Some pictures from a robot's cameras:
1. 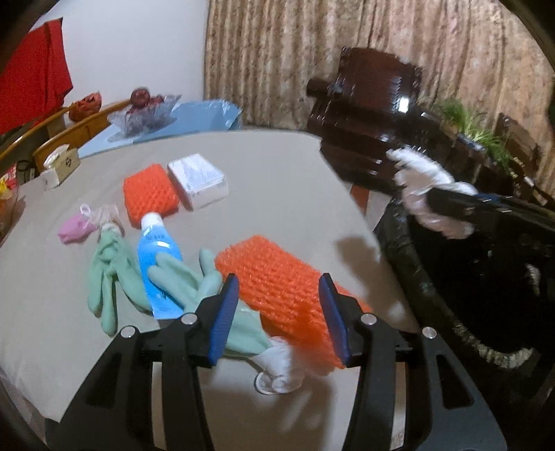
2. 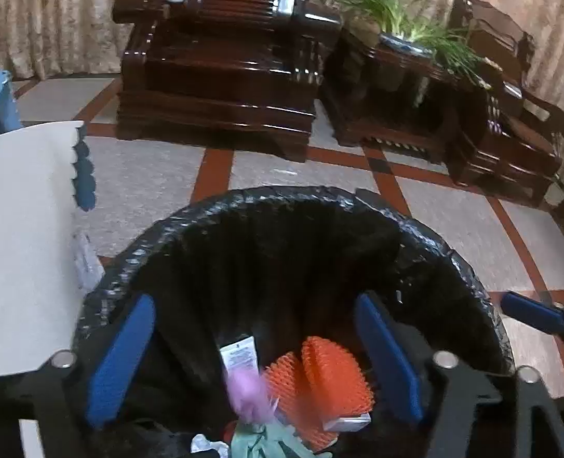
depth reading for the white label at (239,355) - 366 mm
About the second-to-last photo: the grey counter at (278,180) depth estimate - 321 mm
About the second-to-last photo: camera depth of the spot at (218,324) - 77 mm
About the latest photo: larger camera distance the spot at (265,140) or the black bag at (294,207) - the spot at (265,140)
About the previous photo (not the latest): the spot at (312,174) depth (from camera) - 346 mm
